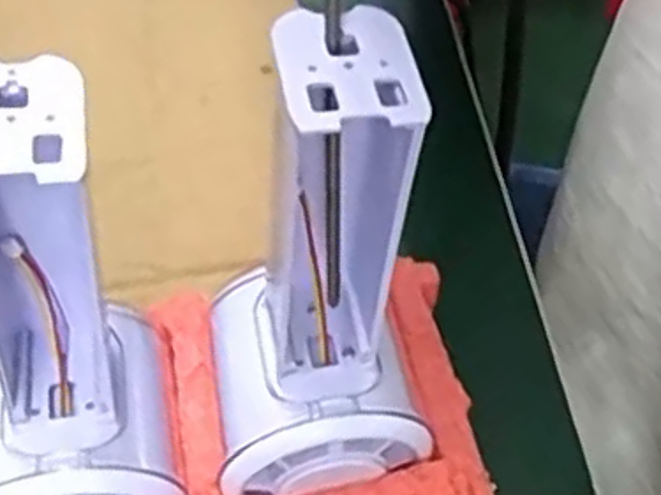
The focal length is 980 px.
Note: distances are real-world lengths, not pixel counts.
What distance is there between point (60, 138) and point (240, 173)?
7.50 inches

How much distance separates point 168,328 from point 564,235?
0.640 feet

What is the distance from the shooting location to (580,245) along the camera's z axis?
409 mm

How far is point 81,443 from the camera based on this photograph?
0.248 meters

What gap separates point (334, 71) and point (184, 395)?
130 mm

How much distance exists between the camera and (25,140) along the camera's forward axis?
181 mm

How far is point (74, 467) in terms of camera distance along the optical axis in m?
0.244

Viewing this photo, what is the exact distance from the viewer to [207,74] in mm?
409

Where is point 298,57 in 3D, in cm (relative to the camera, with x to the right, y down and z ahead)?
(-0.6, -3.6, 18.7)

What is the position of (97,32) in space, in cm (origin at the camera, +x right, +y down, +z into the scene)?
(-9.9, -9.3, 42.5)

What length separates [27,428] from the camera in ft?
0.812

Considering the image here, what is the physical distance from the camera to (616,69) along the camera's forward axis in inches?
14.49

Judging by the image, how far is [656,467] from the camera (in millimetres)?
385

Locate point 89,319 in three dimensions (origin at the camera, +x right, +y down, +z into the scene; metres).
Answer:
(-0.063, 0.019, 0.262)

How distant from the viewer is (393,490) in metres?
0.260
